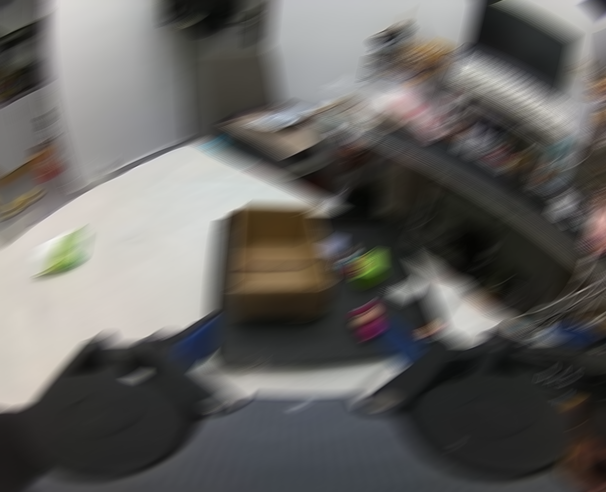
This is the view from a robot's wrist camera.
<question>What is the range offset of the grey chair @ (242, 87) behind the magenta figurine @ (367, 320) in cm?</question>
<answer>My estimate is 55.6 cm.</answer>
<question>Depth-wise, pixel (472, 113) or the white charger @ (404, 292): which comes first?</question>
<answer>The nearer one is the white charger @ (404, 292).</answer>
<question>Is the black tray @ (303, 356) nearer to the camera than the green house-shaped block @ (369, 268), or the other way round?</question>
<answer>The closer one is the black tray.</answer>
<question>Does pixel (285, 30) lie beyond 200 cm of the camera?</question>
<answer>Nope.</answer>
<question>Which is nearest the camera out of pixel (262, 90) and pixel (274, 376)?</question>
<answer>Going with pixel (274, 376).</answer>
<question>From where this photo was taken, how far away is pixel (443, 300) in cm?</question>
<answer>It's roughly 51.9 cm from the lens.</answer>
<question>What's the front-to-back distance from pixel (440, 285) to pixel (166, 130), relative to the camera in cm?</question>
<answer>Approximately 106.3 cm.</answer>
